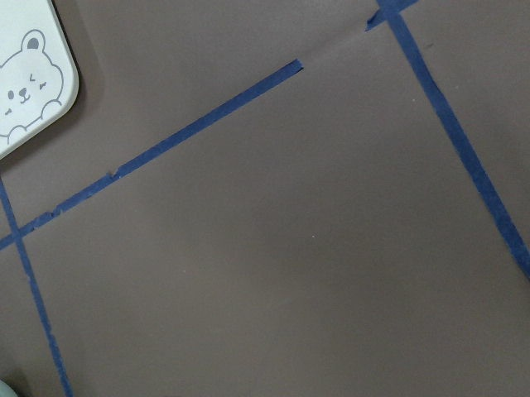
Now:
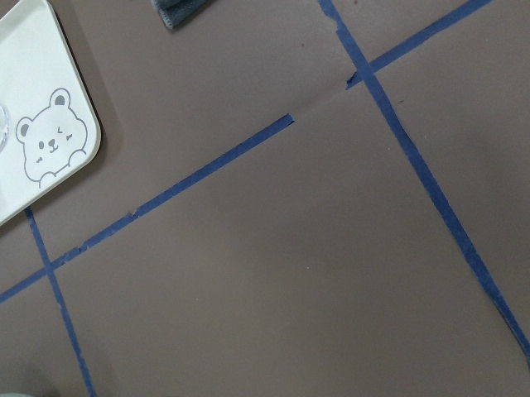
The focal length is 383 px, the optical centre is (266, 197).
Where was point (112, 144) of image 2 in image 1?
[91, 94]
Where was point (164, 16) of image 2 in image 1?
out of view
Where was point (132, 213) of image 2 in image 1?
[113, 173]
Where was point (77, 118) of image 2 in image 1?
[52, 64]
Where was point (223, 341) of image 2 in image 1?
[213, 318]
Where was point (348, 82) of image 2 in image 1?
[368, 22]
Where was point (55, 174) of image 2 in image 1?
[25, 127]
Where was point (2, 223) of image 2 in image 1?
out of view
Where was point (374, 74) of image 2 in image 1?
[400, 12]
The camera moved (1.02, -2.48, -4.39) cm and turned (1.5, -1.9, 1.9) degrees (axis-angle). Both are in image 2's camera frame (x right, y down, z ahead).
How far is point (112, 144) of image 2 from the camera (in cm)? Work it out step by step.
Same point in image 1: (91, 94)
Lens distortion: small
Without the rotation = (91, 94) rotated by (-1.5, 1.9, -1.9) degrees = (104, 112)
Parallax in y = 112 - 144 = -32 px
Pixels from centre = 112 - 197 = -85 px
Depth = (focal length × move down - pixels from centre × move ahead) / parallax = (383 × (-2.48) - (-85) × (-4.39)) / (-32) = (-949.84 - 373.15) / (-32) = -1322.99 / (-32) = 41.3 cm
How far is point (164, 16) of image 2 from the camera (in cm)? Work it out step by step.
Same point in image 1: out of view, so can't triangulate
Depth by eye ≈ 37.8 cm
